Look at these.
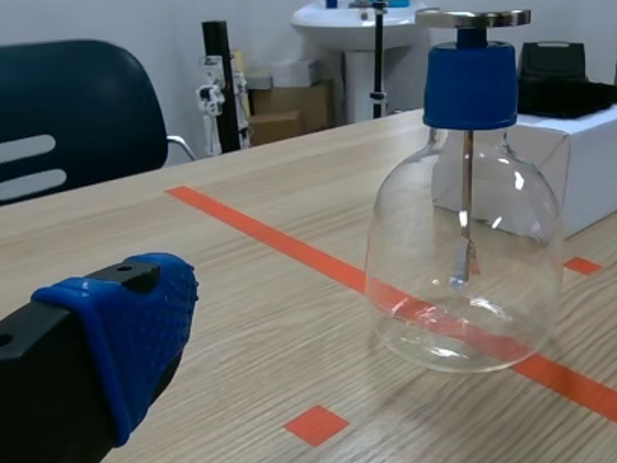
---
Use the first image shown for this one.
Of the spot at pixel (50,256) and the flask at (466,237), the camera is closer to the flask at (466,237).
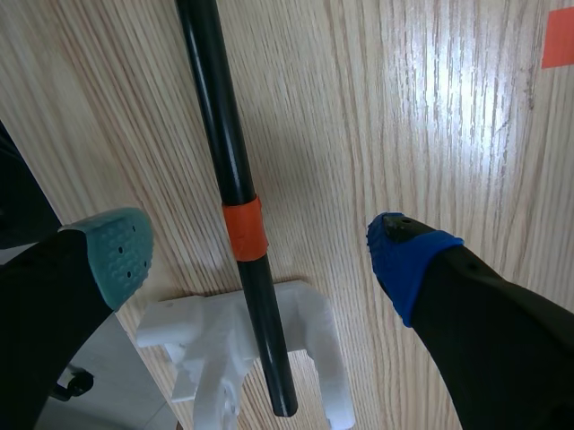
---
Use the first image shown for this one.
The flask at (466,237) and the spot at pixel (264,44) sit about 103.4 in from each other.
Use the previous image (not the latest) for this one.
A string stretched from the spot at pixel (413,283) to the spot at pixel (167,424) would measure 4.7 in.
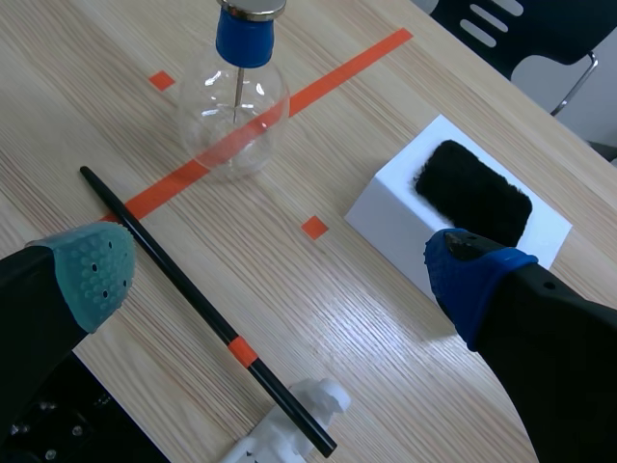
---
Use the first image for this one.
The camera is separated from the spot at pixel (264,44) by 107.2 in.
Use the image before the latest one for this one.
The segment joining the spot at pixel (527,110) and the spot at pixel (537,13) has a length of 1.3 in.
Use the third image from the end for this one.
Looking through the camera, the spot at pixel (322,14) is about 95.7 in away.
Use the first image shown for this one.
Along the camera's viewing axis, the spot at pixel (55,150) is 38.2 in out.
